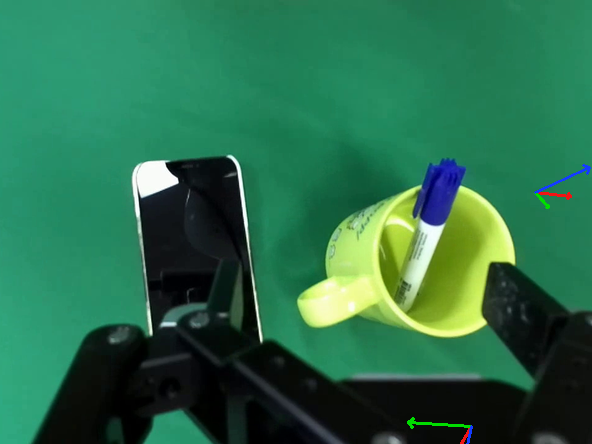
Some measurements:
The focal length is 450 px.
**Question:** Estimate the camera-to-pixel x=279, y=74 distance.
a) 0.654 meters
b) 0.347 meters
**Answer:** b

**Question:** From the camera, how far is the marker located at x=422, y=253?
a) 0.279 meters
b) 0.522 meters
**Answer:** a

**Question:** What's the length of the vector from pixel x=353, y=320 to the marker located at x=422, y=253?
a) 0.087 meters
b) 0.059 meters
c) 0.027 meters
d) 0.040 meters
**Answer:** a

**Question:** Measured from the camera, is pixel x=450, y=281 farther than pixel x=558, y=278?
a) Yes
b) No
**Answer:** b

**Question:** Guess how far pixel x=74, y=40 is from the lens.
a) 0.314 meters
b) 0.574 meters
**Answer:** a

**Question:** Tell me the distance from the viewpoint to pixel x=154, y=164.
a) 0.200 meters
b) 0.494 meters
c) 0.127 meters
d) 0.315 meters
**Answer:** d

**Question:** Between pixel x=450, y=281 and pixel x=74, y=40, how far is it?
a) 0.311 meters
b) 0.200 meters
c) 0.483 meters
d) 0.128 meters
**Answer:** a

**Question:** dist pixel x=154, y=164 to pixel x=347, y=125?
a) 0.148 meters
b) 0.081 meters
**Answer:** a

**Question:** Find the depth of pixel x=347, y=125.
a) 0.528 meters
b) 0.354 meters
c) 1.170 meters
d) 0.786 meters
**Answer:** b

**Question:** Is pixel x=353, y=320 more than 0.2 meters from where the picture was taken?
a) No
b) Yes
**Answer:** b

